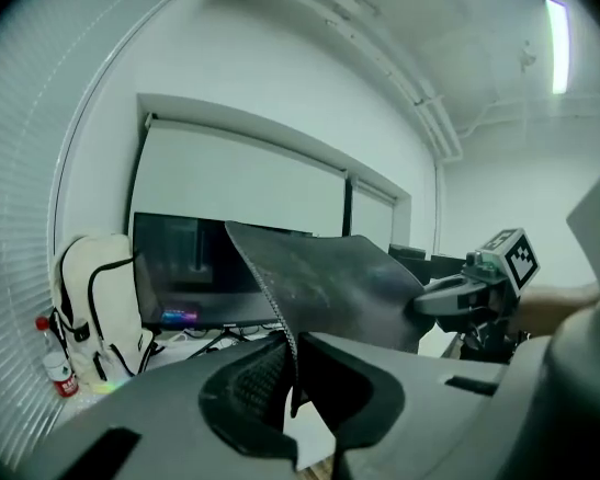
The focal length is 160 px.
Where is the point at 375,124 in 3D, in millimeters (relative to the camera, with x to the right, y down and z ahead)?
(670, -1028, 1256)

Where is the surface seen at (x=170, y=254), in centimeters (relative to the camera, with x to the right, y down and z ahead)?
(-38.4, 3.9, 41.3)

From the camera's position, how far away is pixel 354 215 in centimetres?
138.2

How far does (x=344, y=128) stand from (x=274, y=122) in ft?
1.775

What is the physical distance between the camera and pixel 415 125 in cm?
178.7

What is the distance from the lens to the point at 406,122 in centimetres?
164.9

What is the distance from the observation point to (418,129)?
6.051 feet

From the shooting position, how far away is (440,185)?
2.196 m

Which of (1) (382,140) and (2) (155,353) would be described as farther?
(1) (382,140)

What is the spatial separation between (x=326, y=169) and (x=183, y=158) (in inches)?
35.23

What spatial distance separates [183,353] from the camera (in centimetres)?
42.5

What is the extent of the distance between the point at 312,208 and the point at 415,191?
139.8 centimetres

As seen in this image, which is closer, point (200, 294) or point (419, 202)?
point (200, 294)

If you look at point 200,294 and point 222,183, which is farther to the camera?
point 222,183

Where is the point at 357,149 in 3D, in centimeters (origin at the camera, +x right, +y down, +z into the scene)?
(41.3, -65.7, 110.4)

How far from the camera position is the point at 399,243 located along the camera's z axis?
1636 mm

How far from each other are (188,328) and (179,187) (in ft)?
2.086

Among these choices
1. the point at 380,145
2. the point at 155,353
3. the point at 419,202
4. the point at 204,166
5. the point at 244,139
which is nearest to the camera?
the point at 155,353

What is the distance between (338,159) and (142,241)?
118.2 cm

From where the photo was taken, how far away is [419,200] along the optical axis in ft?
5.696

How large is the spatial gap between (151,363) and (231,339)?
1.018 ft

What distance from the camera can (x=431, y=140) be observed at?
6.265 feet

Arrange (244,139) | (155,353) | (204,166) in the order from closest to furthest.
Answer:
1. (155,353)
2. (204,166)
3. (244,139)
